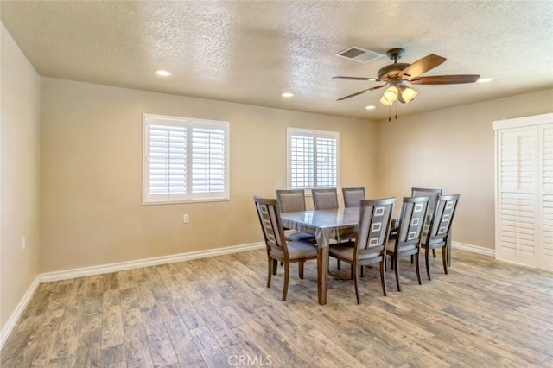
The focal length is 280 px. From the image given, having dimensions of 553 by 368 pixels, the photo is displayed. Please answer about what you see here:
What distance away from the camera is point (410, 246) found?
3.35m

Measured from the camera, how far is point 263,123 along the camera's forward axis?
5039 millimetres

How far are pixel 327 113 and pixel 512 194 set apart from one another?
3249 millimetres

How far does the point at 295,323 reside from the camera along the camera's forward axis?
249 centimetres

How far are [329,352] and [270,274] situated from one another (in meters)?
1.28

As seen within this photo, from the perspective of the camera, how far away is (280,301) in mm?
2930

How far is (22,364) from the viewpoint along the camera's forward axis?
1.94 meters

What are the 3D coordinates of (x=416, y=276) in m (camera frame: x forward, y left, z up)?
(3.59, -1.76, -1.17)

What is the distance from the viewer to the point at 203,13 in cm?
207

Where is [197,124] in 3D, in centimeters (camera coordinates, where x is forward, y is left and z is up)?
(439, 122, 91)

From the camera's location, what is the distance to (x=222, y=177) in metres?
4.63

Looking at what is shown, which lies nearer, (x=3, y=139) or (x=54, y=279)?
(x=3, y=139)

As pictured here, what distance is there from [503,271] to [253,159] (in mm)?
3936

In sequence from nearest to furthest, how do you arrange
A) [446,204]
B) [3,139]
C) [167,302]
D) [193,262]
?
[3,139], [167,302], [446,204], [193,262]

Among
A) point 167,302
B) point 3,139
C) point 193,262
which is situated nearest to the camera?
point 3,139

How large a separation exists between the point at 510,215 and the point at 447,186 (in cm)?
113

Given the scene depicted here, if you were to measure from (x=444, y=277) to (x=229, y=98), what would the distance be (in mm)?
3862

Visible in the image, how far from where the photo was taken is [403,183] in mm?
5996

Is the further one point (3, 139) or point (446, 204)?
point (446, 204)

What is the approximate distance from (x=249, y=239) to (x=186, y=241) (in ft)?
3.52

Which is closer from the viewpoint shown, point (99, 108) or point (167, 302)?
point (167, 302)

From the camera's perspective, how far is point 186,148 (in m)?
4.28

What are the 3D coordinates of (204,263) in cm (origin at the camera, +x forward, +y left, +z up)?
(416, 105, -117)
